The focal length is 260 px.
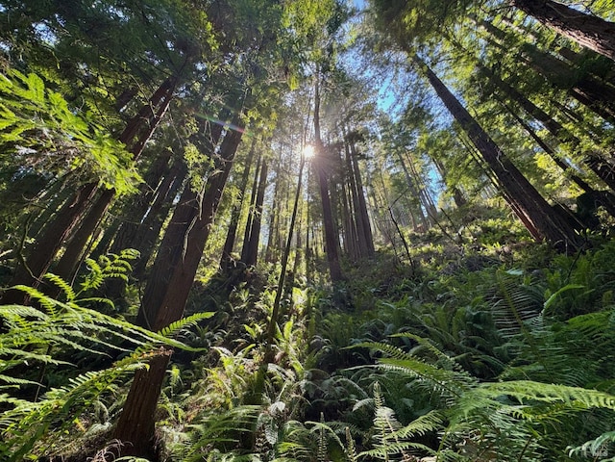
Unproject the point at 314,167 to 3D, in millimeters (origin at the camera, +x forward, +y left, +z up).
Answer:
(12758, -352, 3070)

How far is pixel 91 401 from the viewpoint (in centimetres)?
106

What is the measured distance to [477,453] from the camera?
3.64 feet

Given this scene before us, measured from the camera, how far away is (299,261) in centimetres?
1341

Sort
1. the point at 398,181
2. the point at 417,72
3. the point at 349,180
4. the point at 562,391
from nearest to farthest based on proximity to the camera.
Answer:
the point at 562,391 → the point at 417,72 → the point at 398,181 → the point at 349,180

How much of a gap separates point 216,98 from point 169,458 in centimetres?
459

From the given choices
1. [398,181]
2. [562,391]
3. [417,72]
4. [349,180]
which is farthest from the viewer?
[349,180]

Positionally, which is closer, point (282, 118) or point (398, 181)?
point (282, 118)

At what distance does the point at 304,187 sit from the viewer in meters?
15.6

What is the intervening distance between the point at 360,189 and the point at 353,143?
243 cm

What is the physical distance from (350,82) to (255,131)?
4209 mm

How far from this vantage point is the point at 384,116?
13273 mm

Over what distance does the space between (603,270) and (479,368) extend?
2892 millimetres

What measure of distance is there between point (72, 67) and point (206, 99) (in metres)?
1.80

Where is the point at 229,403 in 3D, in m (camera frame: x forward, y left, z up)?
(3.19, 0.95, -2.10)

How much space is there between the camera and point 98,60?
144 inches

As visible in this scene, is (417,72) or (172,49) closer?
(172,49)

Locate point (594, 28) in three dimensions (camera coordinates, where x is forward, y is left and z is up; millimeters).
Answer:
(3395, -3723, 2626)

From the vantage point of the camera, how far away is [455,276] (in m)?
6.59

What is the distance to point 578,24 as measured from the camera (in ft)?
11.5

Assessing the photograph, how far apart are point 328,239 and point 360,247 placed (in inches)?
191

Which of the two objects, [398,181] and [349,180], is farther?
[349,180]

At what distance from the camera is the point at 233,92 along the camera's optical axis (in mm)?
5184
